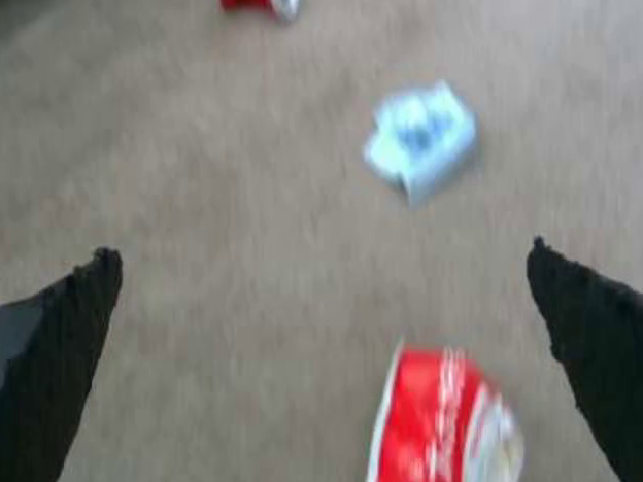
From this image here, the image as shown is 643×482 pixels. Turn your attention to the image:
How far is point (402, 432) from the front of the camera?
1.097 ft

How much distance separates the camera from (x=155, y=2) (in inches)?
28.90

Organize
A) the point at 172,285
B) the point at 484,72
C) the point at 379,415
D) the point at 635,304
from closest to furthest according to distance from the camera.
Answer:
1. the point at 635,304
2. the point at 379,415
3. the point at 172,285
4. the point at 484,72

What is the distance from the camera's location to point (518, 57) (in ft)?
1.836

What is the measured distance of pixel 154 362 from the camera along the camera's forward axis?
41.0 cm

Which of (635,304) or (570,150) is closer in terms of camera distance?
(635,304)

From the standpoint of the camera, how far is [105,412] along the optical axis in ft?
1.278

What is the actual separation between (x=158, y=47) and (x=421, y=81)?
0.353 m

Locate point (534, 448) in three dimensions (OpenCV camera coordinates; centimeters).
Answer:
(14.2, 10.5, 34.1)

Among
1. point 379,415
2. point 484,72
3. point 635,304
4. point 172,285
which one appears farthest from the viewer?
point 484,72

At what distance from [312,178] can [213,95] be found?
173 mm

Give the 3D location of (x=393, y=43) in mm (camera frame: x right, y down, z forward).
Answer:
(83, -173, 601)

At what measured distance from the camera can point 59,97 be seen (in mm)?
638

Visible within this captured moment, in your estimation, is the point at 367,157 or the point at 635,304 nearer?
the point at 635,304

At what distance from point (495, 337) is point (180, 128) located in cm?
37.7

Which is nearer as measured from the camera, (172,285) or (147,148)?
(172,285)

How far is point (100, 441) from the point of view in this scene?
0.378 m

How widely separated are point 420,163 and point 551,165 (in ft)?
0.388

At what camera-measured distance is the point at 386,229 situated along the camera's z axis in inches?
17.95

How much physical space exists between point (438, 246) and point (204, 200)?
0.232 m

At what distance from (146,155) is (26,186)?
5.64 inches

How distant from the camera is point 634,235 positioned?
1.383 ft

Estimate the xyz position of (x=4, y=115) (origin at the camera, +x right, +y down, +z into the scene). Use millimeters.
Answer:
(-415, -123, 632)
